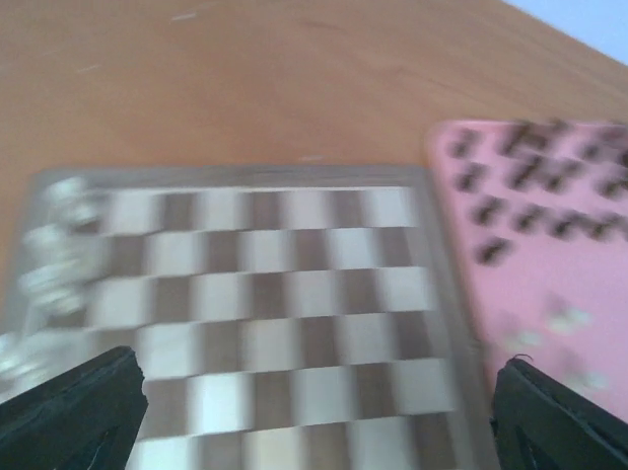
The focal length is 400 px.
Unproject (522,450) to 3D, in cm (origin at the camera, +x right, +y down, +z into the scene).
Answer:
(4.3, 4.5, 8.1)

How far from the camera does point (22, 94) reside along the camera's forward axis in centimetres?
32.9

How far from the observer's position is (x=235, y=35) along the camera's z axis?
390 millimetres

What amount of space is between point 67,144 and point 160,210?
115 millimetres

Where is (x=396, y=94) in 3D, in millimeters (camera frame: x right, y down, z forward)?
(78, -134, 378)

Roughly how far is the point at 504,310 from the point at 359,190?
0.138 metres

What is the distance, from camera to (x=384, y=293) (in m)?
0.261

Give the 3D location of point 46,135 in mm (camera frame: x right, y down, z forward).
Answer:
(-212, -79, 314)

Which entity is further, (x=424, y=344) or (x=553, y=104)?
(x=553, y=104)

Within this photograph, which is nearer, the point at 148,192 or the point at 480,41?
the point at 148,192

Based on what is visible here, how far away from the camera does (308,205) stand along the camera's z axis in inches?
11.15

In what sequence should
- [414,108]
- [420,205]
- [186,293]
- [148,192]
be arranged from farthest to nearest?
[414,108]
[420,205]
[148,192]
[186,293]

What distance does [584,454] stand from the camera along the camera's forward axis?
62 millimetres

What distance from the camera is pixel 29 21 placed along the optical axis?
36.8cm

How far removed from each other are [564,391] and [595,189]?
0.351 m

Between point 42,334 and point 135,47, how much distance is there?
10.71 inches

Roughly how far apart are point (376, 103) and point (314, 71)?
68 millimetres

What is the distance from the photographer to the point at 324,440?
0.217 m

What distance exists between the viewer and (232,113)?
1.131 ft

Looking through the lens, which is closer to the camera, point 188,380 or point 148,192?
point 188,380

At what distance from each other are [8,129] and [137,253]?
0.171m

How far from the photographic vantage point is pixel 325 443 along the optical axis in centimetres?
21.7

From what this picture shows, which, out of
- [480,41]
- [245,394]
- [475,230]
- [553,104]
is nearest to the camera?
[245,394]
